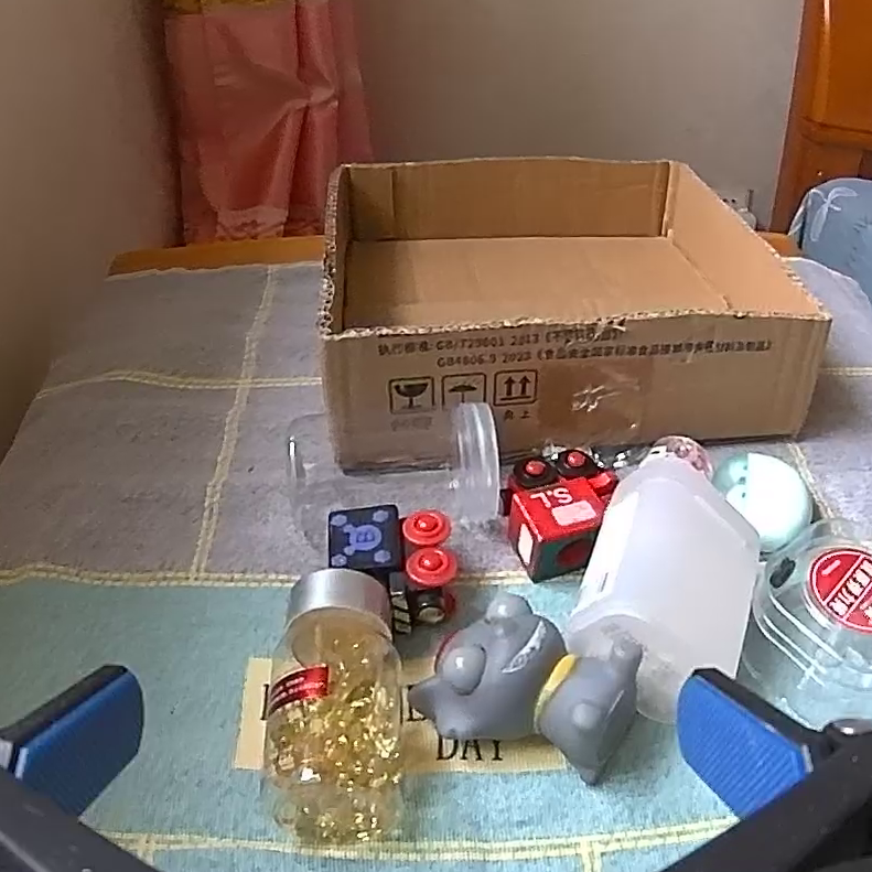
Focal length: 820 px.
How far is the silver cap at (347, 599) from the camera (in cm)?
29.5
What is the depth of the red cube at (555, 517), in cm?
34.9
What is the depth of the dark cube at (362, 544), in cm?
32.8
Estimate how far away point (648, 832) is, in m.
0.25
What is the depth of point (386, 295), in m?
0.51
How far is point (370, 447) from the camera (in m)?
0.39
